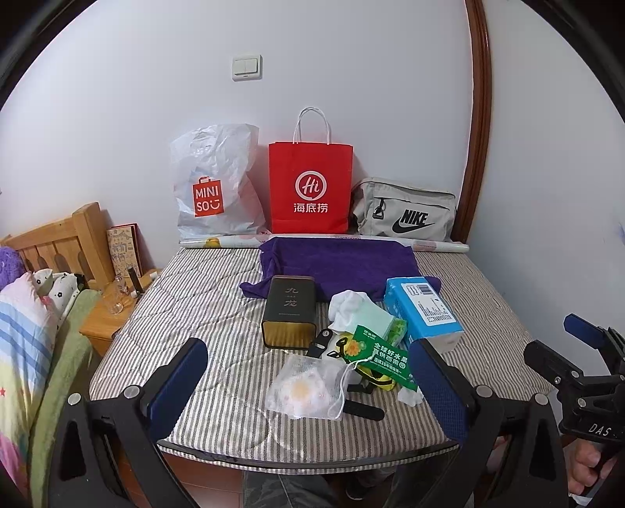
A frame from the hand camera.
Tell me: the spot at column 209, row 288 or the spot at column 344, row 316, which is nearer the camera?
The spot at column 344, row 316.
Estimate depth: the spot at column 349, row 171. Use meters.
0.616 metres.
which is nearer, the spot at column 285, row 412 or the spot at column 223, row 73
The spot at column 285, row 412.
